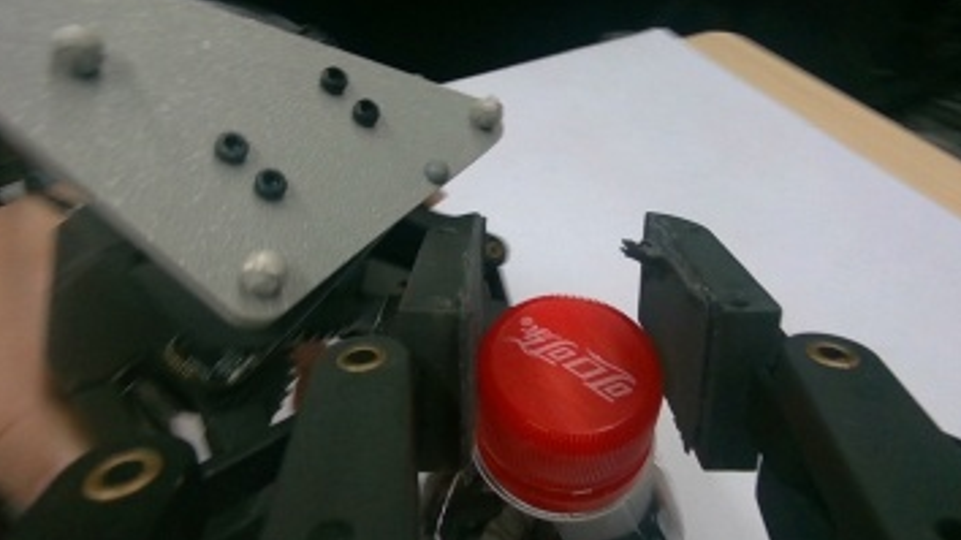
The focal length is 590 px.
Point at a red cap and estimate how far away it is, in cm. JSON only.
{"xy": [566, 356], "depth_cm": 8.1}
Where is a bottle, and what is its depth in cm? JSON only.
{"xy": [563, 489], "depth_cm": 9.5}
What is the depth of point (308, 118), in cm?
7.7
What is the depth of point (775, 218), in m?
0.405
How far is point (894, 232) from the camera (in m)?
0.395
